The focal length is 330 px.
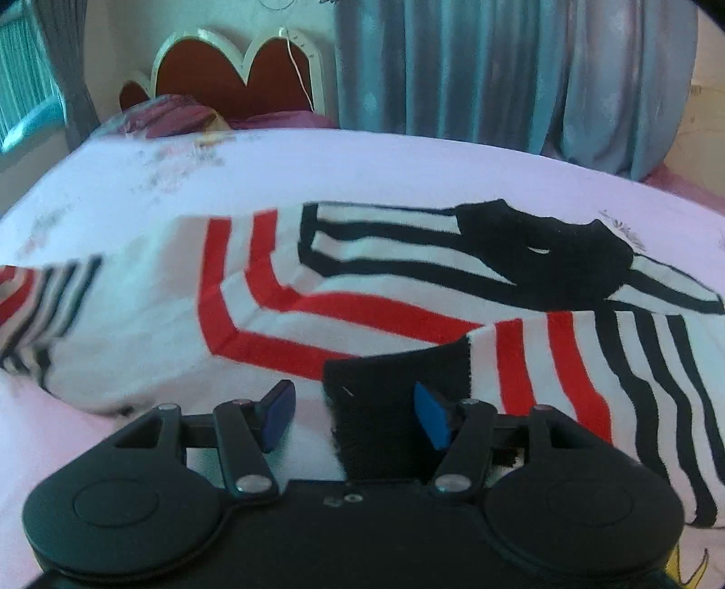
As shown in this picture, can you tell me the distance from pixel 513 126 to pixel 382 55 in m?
0.58

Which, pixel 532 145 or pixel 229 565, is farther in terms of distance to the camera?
pixel 532 145

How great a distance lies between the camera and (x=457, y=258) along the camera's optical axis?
21.4 centimetres

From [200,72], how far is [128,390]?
1.78 metres

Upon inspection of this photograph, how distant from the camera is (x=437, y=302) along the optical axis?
190 millimetres

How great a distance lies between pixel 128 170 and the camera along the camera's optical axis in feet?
1.27

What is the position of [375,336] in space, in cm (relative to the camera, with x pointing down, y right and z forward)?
(1.5, 1.1, 17.7)

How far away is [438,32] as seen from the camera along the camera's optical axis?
92.0 cm

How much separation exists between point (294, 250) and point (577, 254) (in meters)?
0.21

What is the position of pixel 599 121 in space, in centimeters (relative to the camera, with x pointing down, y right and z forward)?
(-69.3, 90.9, 86.2)

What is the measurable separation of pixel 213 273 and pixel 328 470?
154 millimetres

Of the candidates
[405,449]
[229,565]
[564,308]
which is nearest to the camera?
[229,565]

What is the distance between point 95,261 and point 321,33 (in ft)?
4.53

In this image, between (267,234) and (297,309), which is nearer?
(297,309)

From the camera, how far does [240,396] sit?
0.509ft

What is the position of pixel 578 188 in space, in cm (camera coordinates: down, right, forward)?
(-13.0, 24.3, 29.1)

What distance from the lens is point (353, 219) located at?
9.72 inches

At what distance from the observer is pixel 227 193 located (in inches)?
12.11

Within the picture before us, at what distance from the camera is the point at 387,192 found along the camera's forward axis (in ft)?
0.93

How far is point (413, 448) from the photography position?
134 mm

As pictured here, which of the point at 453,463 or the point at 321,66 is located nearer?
the point at 453,463

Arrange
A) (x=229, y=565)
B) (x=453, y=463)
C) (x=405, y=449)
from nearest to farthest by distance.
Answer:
(x=229, y=565) → (x=453, y=463) → (x=405, y=449)

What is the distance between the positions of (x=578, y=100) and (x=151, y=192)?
1336mm
